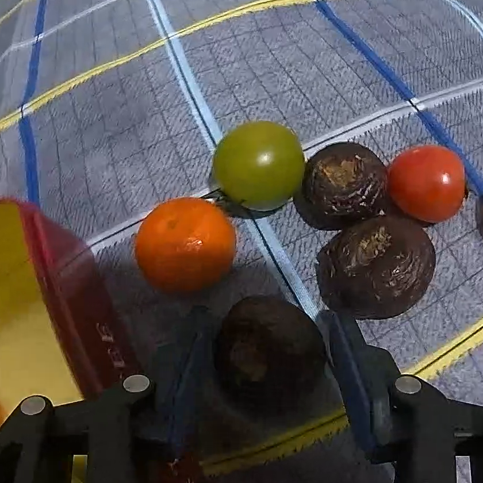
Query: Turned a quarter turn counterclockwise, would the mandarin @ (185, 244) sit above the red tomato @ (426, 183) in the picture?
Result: no
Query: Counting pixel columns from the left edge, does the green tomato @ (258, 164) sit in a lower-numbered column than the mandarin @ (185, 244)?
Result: no
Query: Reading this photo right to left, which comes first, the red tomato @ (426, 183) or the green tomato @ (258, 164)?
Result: the red tomato
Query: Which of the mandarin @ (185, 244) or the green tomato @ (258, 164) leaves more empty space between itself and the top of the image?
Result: the mandarin
